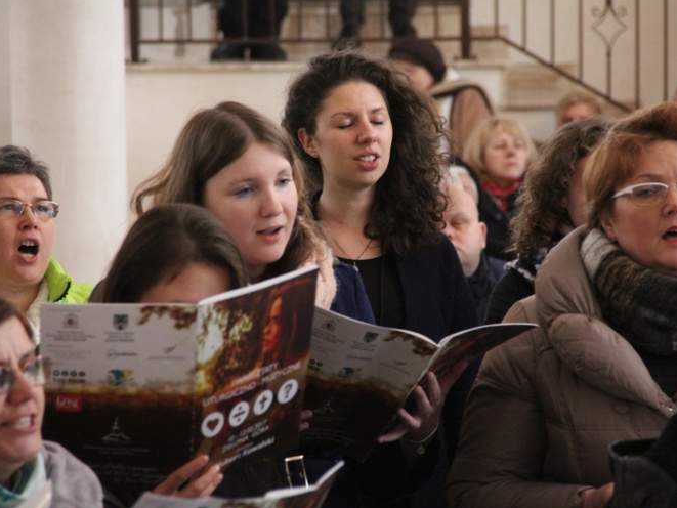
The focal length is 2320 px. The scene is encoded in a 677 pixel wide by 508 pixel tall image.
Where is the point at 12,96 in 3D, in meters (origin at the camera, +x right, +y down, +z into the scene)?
(-1.15, -0.56, 8.21)

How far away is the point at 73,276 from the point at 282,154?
375cm

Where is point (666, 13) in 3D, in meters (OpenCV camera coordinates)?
(2.58, -1.89, 18.19)

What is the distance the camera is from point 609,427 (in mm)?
4787

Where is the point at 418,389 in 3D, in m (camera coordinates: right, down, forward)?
(0.16, 0.28, 4.73)

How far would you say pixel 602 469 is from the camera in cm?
479

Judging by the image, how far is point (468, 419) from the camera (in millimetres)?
5171

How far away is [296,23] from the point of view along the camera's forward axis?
19.2 metres

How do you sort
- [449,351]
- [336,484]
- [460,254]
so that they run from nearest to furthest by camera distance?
[449,351] < [336,484] < [460,254]

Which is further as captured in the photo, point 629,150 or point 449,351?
point 629,150

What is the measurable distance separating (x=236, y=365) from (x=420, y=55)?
8228mm

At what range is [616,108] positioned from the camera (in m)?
18.0

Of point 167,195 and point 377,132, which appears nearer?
point 167,195

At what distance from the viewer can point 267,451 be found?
12.6 feet

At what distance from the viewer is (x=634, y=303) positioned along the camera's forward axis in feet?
16.3

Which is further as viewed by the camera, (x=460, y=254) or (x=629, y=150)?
(x=460, y=254)

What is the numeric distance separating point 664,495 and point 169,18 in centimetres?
1544

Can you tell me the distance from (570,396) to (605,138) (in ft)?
2.59

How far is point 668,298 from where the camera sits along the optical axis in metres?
4.89

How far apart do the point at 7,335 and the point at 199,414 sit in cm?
34

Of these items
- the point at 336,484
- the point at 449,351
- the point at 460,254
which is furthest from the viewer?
the point at 460,254

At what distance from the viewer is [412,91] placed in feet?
21.1

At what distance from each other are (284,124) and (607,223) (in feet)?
4.92
